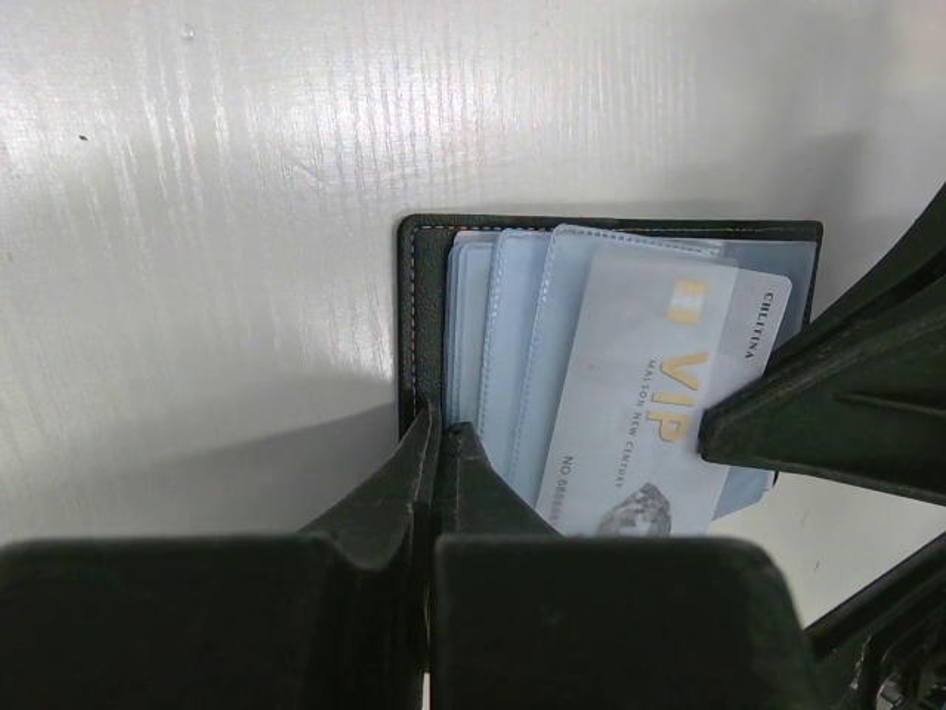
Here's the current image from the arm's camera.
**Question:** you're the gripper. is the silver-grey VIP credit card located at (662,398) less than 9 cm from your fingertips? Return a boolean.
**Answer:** true

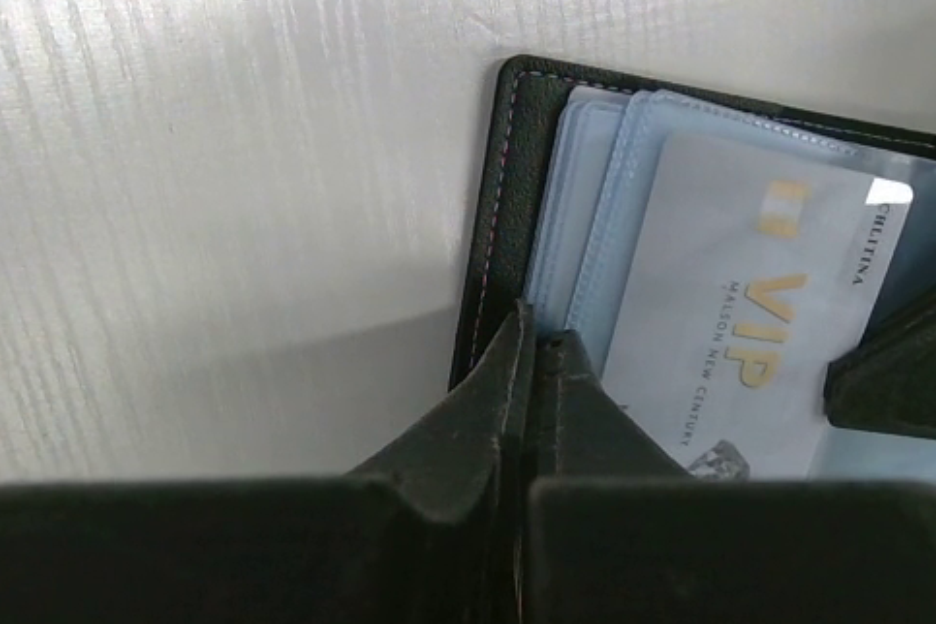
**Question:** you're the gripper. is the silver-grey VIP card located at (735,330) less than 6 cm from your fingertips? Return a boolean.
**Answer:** true

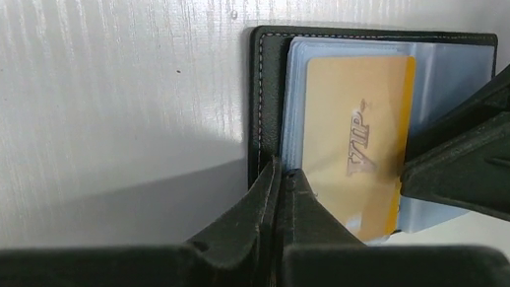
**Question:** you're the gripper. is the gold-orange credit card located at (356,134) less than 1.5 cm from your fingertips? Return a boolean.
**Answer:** false

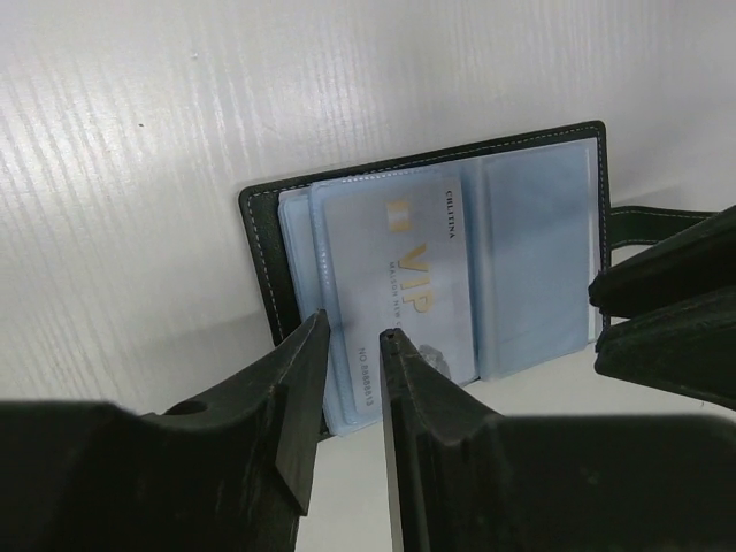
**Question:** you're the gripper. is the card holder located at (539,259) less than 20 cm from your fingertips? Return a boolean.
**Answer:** true

